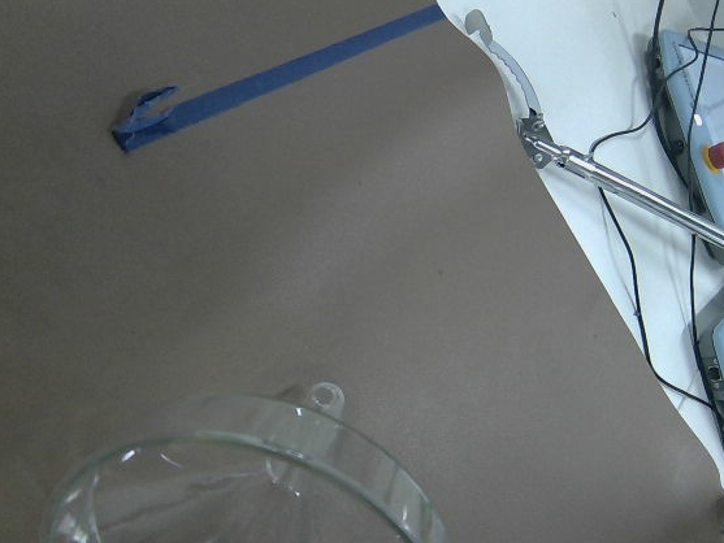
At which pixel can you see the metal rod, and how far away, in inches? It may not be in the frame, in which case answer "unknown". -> (616,178), 23 in
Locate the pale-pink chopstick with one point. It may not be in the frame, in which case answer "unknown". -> unknown
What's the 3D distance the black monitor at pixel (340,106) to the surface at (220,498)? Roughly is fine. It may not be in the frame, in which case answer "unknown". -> unknown
